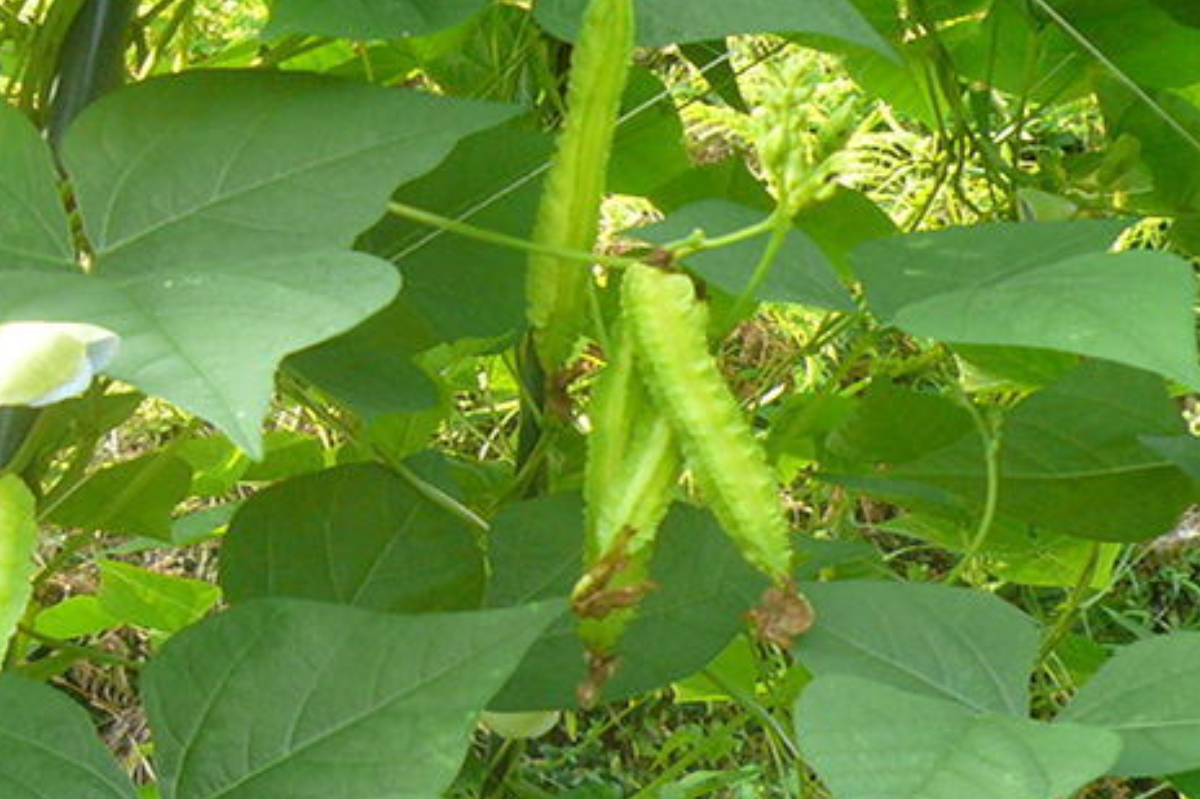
[request] Can you tell how far the green stem at (505, 239) is from the camera, in m?
[reply] 0.774 metres
